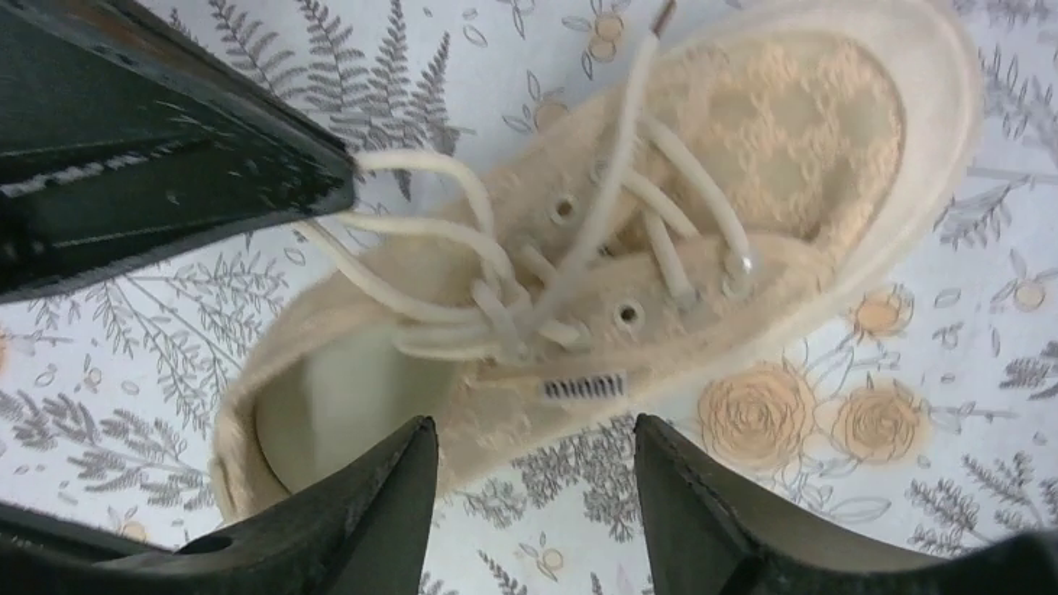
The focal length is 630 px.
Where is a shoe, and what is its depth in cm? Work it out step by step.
Position in the image: (484, 346)
Edge pixels: (220, 415), (976, 59)
Size in the image = √((976 - 220)² + (415 - 59)²) = 836 px
Real size ≈ 21.5 cm
Depth = focal length · real size / size in the image = 630 · 21.5 / 836 = 16.2 cm
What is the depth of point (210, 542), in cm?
7.8
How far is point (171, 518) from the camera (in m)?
0.25
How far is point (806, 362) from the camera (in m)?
0.22
